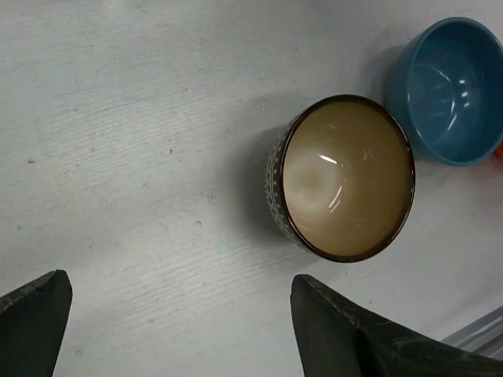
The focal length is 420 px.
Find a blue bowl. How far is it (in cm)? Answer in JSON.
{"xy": [449, 94], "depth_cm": 36.9}
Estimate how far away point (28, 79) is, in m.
0.27
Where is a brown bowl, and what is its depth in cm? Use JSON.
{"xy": [341, 166], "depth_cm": 32.5}
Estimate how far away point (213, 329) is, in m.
0.32
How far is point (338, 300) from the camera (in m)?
0.11
